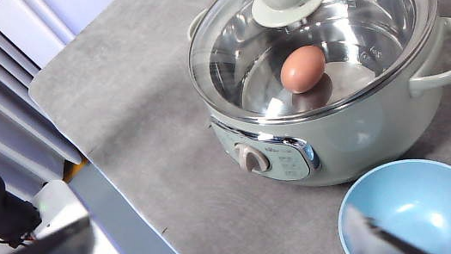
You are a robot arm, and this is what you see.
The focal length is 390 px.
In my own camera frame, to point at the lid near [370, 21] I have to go up.
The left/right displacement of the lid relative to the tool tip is 16.2 cm right.
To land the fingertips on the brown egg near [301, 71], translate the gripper 8.4 cm right, 0.0 cm up and 30.3 cm forward.
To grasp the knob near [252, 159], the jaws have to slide right.
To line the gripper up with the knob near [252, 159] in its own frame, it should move 2.9 cm right and 7.4 cm down.
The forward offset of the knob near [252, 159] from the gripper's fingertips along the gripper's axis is 23.3 cm.
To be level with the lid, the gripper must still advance 33.4 cm.
